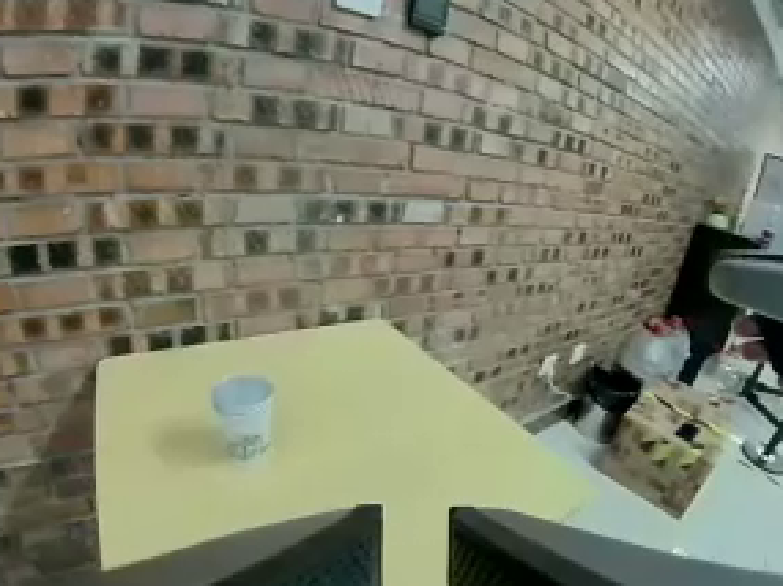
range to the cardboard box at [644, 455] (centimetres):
147
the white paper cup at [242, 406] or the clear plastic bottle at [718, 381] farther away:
clear plastic bottle
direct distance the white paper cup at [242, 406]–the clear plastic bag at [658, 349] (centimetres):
207
